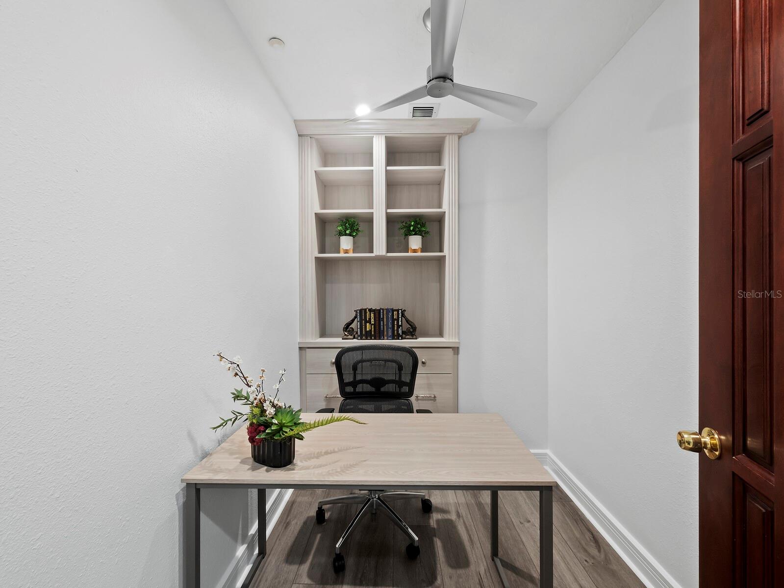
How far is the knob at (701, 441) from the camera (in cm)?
78.0
